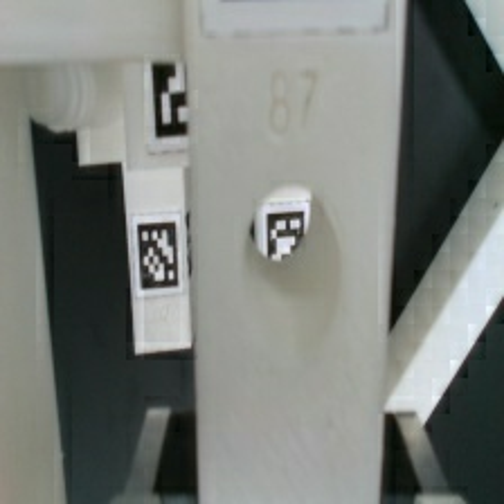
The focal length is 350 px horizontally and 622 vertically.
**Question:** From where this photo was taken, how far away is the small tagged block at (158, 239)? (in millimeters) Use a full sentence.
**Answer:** The small tagged block at (158, 239) sits 186 mm from the camera.

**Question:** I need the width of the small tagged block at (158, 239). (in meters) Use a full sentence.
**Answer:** The breadth of the small tagged block at (158, 239) is about 0.026 m.

